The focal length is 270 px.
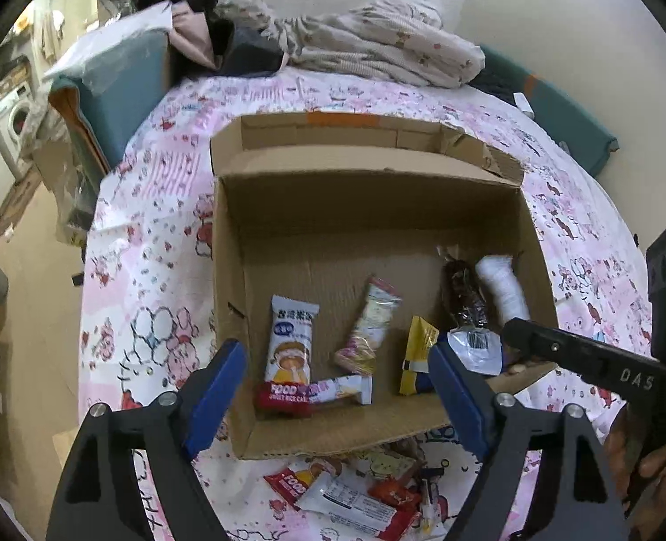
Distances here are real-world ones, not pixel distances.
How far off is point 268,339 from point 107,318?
0.676ft

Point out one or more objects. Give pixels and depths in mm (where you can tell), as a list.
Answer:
- open cardboard box (370, 209): 241 mm
- white cartoon packet (290, 342): 221 mm
- teal cushion (127, 99)
- pink bear packet (370, 328): 249 mm

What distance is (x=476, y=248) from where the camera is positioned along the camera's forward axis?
0.975 feet

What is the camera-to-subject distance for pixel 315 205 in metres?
0.221

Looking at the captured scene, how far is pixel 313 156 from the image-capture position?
0.718 ft

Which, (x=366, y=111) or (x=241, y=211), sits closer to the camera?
(x=241, y=211)

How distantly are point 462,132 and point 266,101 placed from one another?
430 millimetres

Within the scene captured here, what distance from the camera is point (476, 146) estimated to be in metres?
0.280

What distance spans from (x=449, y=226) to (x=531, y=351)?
7.77 inches

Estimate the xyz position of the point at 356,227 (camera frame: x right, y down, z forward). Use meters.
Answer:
(0.024, -0.043, 0.272)

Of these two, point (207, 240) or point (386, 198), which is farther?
point (207, 240)

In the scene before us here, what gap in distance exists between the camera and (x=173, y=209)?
314 millimetres

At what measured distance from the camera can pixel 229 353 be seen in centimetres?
10.1

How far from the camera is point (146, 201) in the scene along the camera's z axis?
1.032 feet

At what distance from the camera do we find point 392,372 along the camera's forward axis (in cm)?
24.0

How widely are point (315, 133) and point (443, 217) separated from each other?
0.628 feet

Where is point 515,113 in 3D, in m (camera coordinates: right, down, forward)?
(0.744, -0.648, 0.786)

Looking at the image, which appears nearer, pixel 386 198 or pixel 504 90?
pixel 386 198
